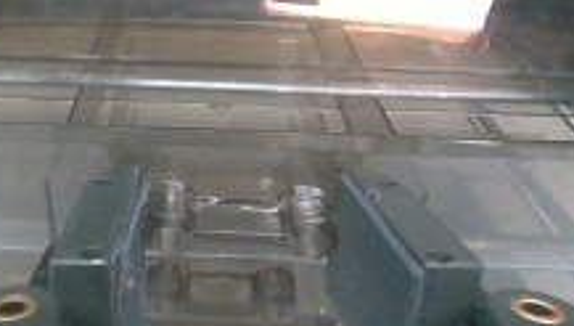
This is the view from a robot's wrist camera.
Operator: Would you say point 493,322 is behind point 456,194, depth-wise, from the camera's view?
Robot: no
Operator: what depth is point 284,316 at
Reply in plain English.
Robot: Roughly 14.1 cm from the viewpoint.
Operator: distance from camera to point 231,287? Reply in plain English.
Robot: About 12.8 cm.
Operator: What's the additional depth of point 321,316 compared with point 75,266? Reply in plain English.
Robot: Around 7.7 cm, I think.
